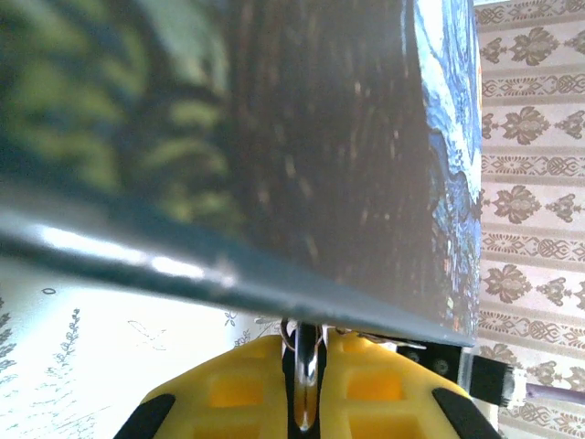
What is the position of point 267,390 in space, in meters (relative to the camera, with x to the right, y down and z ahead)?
(-0.005, 0.031, 0.065)

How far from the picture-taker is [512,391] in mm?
188

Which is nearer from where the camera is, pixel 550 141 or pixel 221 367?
pixel 221 367

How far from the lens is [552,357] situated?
0.591 meters

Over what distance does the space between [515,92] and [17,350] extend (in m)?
0.766

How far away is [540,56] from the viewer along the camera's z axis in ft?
2.040

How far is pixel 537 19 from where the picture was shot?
2.056 ft

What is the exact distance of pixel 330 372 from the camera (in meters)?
0.070

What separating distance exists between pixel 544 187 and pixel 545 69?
20.8 cm

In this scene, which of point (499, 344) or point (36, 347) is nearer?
point (36, 347)

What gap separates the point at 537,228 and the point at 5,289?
71.7cm

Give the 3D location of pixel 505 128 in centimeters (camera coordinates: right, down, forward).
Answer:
(38.1, -16.6, 63.9)

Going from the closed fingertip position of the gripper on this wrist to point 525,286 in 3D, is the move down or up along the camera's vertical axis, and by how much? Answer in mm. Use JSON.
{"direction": "down", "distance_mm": 81}

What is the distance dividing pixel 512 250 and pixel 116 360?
0.675 meters

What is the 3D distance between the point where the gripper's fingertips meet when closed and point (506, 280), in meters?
0.653

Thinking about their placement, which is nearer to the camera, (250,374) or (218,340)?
(250,374)

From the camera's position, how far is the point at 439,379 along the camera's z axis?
67 millimetres

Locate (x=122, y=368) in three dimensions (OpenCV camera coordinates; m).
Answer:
(-0.056, 0.048, 0.115)

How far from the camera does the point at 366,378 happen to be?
7.1cm

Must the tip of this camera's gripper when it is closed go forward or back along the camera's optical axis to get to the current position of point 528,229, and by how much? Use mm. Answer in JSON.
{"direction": "forward", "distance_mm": 521}

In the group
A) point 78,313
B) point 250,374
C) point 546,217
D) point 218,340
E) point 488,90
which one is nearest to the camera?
point 250,374

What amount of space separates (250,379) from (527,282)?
0.684m

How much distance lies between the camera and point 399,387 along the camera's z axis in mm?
67

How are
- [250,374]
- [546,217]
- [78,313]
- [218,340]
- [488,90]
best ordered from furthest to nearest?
[488,90] → [546,217] → [218,340] → [78,313] → [250,374]

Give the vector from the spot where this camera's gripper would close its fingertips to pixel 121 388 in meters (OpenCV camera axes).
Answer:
(-0.059, 0.020, 0.021)

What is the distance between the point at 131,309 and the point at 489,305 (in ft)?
2.191

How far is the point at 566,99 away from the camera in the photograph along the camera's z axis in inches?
23.69
